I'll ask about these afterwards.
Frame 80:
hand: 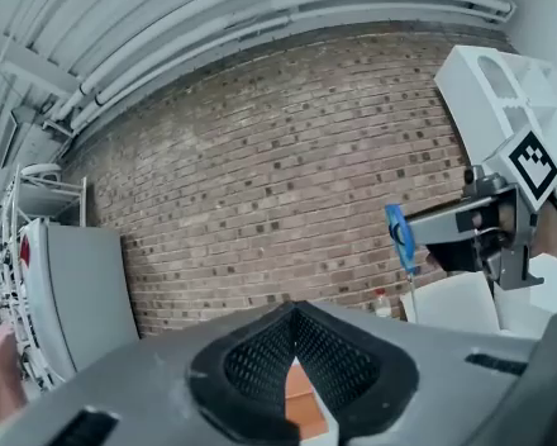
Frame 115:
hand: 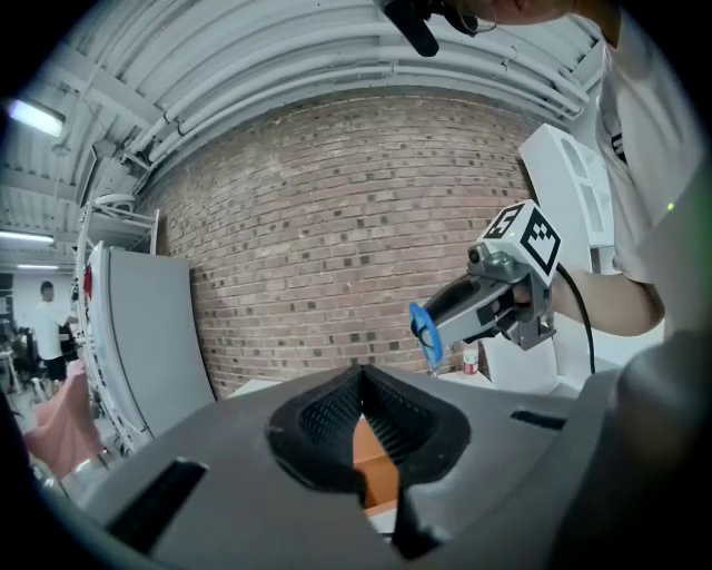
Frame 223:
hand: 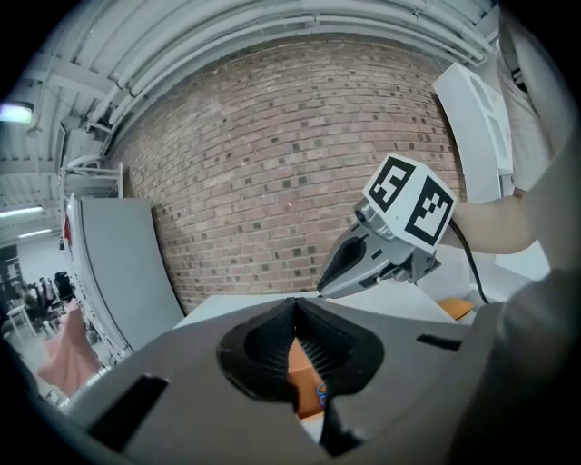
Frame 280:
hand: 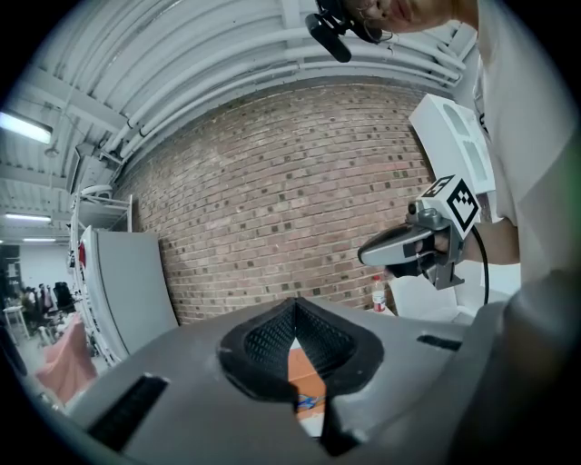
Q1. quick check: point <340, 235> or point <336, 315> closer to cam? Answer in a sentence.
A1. The closer one is point <336, 315>.

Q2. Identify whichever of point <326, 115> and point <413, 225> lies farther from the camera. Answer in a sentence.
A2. The more distant is point <326, 115>.

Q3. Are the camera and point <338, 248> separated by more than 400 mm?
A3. Yep

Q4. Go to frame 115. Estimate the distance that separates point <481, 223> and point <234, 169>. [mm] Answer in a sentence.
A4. It comes to 1507 mm.

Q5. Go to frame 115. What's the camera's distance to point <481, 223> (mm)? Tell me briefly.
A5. Looks like 715 mm.

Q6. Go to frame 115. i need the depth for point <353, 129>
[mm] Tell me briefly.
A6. 761 mm.

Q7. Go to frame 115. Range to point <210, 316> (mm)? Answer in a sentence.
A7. The camera is 852 mm from point <210, 316>.

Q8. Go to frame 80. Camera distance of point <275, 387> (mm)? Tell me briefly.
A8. Somewhere near 83 mm.

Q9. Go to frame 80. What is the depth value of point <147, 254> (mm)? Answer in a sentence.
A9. The camera is 1135 mm from point <147, 254>.

